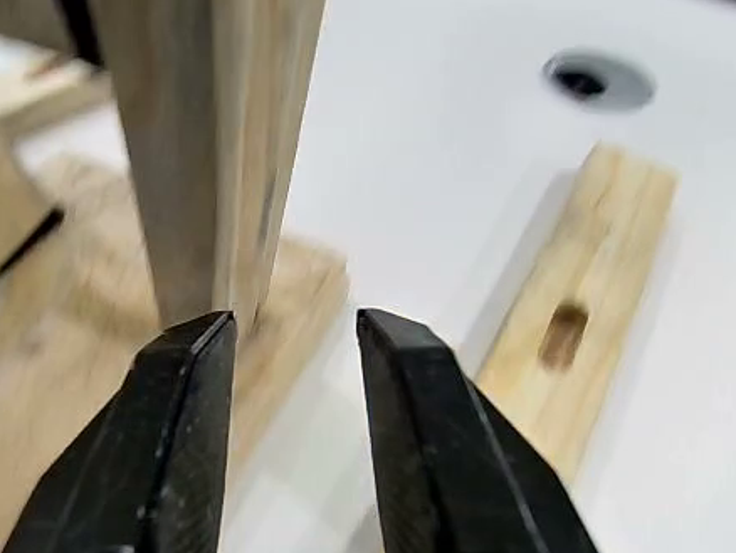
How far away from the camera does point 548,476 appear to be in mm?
63

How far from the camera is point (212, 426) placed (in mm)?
74

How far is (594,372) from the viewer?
0.656 feet

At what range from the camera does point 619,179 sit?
0.274 metres

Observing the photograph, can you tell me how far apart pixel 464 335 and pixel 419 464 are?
0.539ft

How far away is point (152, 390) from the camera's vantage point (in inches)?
2.54

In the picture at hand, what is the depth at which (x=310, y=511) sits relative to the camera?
0.571 feet

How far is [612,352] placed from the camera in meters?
0.207

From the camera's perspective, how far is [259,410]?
18.3cm

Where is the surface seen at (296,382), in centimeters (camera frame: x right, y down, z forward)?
(-2.9, 4.3, 20.1)

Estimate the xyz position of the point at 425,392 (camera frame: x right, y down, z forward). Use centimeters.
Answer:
(0.8, 1.5, 6.9)

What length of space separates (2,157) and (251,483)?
0.162 meters

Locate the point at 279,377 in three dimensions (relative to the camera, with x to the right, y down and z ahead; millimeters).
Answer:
(-33, 38, 189)

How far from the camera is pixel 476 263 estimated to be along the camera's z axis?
252mm
